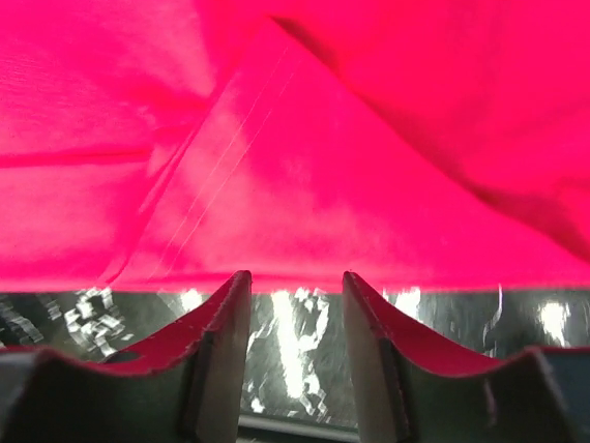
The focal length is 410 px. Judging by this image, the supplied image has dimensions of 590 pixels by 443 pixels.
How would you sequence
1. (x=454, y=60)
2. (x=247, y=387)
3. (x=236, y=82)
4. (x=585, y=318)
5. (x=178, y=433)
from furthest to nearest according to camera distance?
(x=247, y=387) > (x=585, y=318) > (x=236, y=82) > (x=454, y=60) > (x=178, y=433)

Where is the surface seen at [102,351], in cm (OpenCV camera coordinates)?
(-14.7, 10.0, 30.9)

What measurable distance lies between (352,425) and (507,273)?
0.169 meters

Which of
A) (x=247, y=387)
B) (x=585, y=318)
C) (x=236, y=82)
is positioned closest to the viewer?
(x=236, y=82)

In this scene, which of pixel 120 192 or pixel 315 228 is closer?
pixel 315 228

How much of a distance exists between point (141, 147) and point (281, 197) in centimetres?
7.4

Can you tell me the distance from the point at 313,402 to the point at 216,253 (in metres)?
0.136

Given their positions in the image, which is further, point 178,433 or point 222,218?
point 222,218

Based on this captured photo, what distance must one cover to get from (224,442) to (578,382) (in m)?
0.088

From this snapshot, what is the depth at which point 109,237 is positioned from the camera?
0.777 feet

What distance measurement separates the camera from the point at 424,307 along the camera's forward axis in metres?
0.216

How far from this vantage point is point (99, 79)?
0.612 ft

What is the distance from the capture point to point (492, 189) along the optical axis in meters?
0.167

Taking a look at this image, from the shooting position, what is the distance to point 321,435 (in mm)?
298

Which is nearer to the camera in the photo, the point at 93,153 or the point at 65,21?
the point at 65,21

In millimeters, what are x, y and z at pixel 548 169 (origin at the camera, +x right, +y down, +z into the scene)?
(100, -21, 157)

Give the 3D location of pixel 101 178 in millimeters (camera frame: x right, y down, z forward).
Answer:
(-103, -23, 216)

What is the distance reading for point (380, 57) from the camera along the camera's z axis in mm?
151

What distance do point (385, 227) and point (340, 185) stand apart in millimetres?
29

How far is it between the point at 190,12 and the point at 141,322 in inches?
8.01

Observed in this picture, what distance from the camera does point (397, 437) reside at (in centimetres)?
6.8

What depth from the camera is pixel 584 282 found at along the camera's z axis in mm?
176

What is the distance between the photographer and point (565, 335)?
0.670 ft
